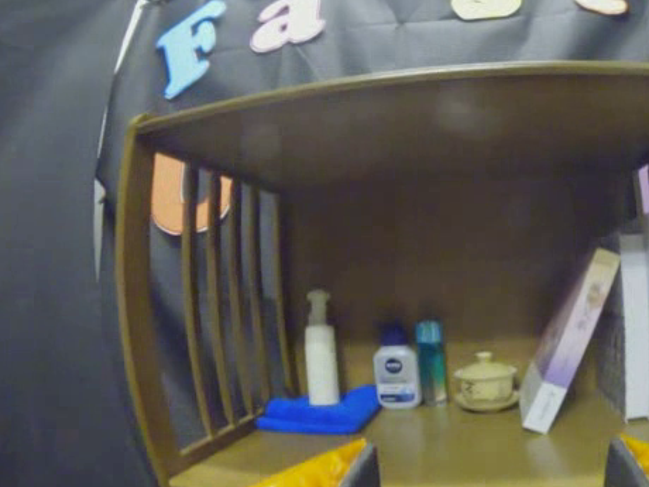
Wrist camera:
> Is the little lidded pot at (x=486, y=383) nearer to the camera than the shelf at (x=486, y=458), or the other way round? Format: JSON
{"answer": "shelf"}
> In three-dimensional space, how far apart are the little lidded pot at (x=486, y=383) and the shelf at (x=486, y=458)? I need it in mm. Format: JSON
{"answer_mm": 150}
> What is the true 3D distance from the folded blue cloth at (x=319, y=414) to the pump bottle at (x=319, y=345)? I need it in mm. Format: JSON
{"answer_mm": 124}
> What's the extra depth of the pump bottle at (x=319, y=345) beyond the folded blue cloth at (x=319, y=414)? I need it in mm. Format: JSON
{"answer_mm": 98}
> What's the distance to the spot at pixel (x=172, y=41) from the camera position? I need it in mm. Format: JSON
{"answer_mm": 1323}
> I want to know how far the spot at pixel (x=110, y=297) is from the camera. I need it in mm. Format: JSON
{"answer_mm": 1162}
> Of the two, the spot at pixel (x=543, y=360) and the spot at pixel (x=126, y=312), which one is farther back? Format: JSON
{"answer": "spot at pixel (x=543, y=360)"}
